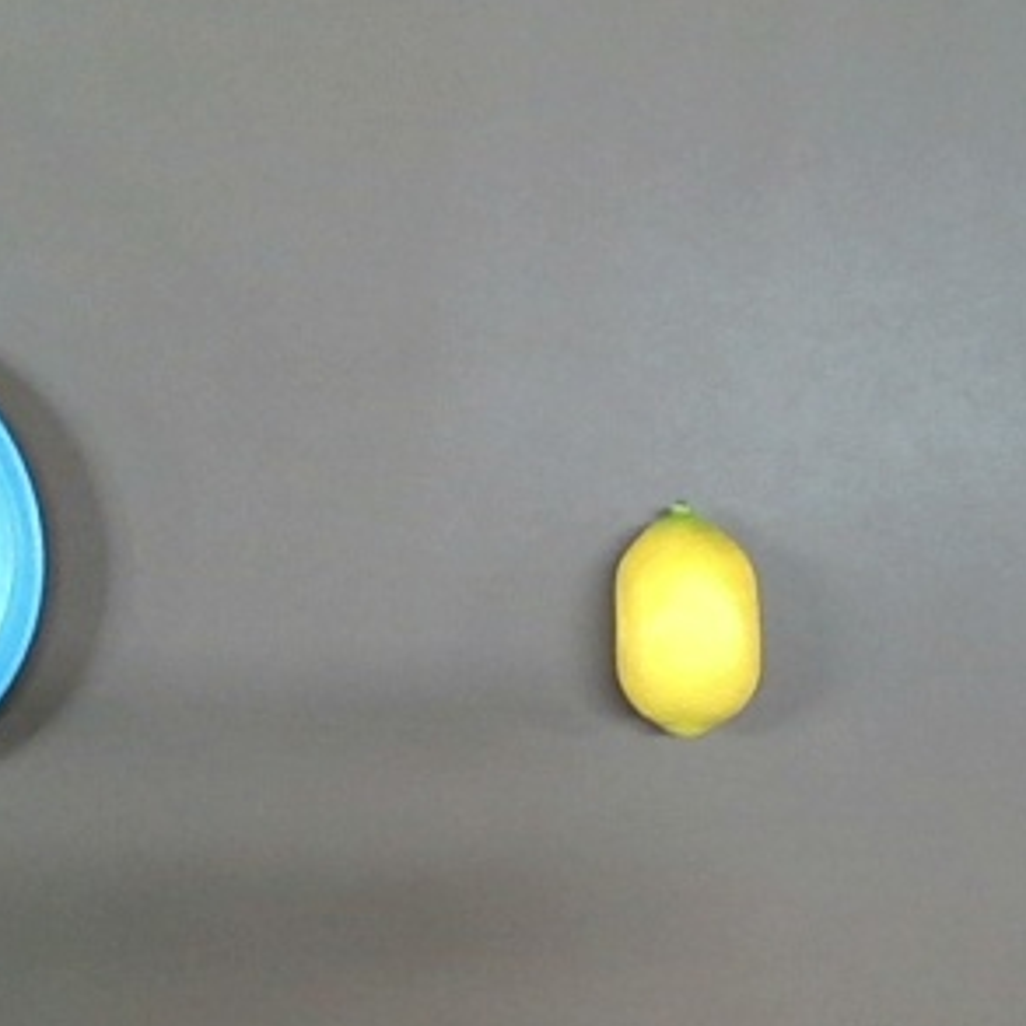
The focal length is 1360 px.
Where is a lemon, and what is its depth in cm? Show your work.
Pixel: (691, 621)
Endpoints: (688, 505), (688, 737)
Size in the image = 737 − 505 = 232 px
Actual size ≈ 9.3 cm
Depth = focal length × actual size ÷ size in the image = 1360 × 9.3 ÷ 232 = 54.5 cm
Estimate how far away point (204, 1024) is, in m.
0.595
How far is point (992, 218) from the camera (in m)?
0.556
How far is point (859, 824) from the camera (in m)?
0.587
